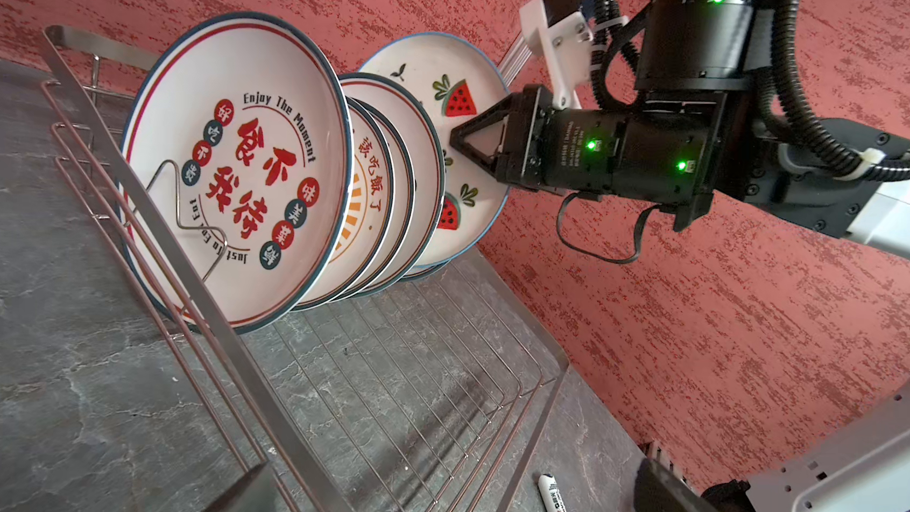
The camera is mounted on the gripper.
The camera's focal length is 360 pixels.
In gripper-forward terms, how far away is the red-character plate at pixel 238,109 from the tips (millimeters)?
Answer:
223 millimetres
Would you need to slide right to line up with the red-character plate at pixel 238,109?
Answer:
No
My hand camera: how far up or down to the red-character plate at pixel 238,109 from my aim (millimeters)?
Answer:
Up: 70 millimetres
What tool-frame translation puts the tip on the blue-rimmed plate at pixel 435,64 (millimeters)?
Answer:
Left: 14 millimetres / up: 100 millimetres / forward: 334 millimetres
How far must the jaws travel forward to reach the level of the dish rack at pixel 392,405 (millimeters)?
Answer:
202 millimetres
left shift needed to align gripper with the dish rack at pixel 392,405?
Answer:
Yes
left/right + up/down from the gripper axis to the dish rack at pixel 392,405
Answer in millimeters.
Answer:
Left: 57 millimetres / down: 177 millimetres
